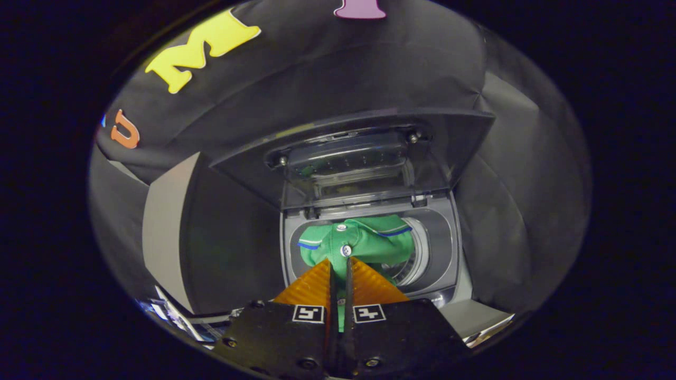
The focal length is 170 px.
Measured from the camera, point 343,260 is 12.4 cm away.
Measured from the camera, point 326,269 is 11.2 cm away.
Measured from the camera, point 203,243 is 21.7 cm away.
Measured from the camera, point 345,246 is 13.1 cm away.
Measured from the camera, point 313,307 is 5.9 cm away.
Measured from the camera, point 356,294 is 7.7 cm away.
